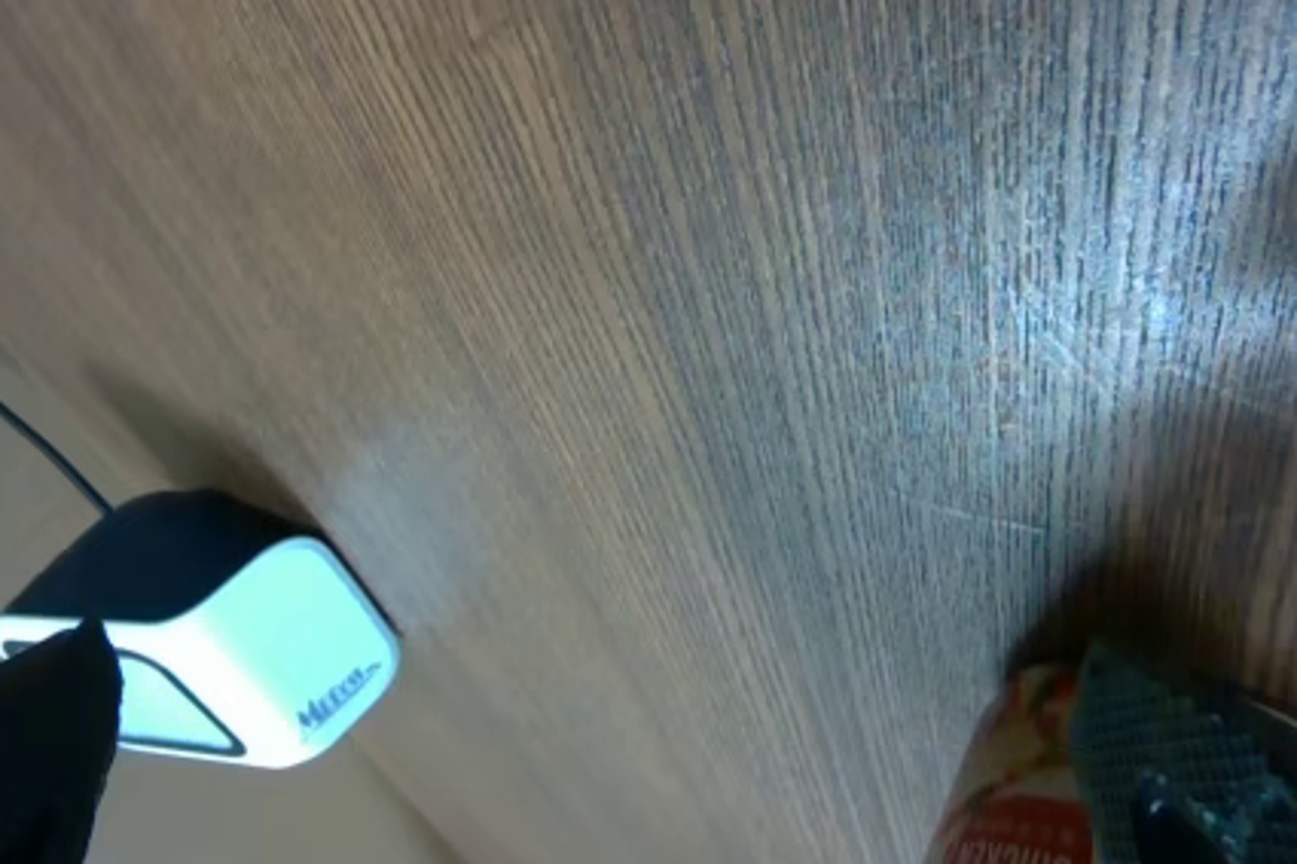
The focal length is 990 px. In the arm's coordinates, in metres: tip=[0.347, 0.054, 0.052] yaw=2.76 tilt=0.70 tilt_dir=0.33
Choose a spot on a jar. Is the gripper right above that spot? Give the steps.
Jar: at (1036, 780)
Going straight down, the gripper lands at: (857, 278)
Offset right in the picture ≈ 0.050 m
Offset up in the picture ≈ -0.055 m
Picture right, in the arm's axes = (cos(yaw), sin(yaw)) = (cos(2.76), sin(2.76)) = (-0.928, 0.372)
Picture up, in the arm's axes = (-sin(yaw), cos(yaw)) = (-0.372, -0.928)
Move = offset right * picture right + offset up * picture up = 0.050 * (-0.928, 0.372) + (-0.055) * (-0.372, -0.928) = (-0.026, 0.070) m
Target = tip + move = (0.347, 0.054) + (-0.026, 0.070) = (0.321, 0.124) m
Distance to move = sqrt((-0.026)^2 + 0.070^2) = 0.075 m
Lined up (within 0.02 m)? 0.075 >= 0.02, so no
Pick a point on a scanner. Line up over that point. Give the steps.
Scanner: at (205, 639)
Going straight down, the gripper lands at: (857, 278)
Offset right in the picture ≈ -0.156 m
Offset up in the picture ≈ -0.219 m
Picture right, in the arm's axes = (cos(yaw), sin(yaw)) = (cos(2.76), sin(2.76)) = (-0.928, 0.372)
Picture up, in the arm's axes = (-sin(yaw), cos(yaw)) = (-0.372, -0.928)
Move = offset right * picture right + offset up * picture up = -0.156 * (-0.928, 0.372) + (-0.219) * (-0.372, -0.928) = (0.226, 0.145) m
Target = tip + move = (0.347, 0.054) + (0.226, 0.145) = (0.573, 0.199) m
Distance to move = sqrt(0.226^2 + 0.145^2) = 0.269 m
Lined up already (within 0.02 m)? 0.269 >= 0.02, so no
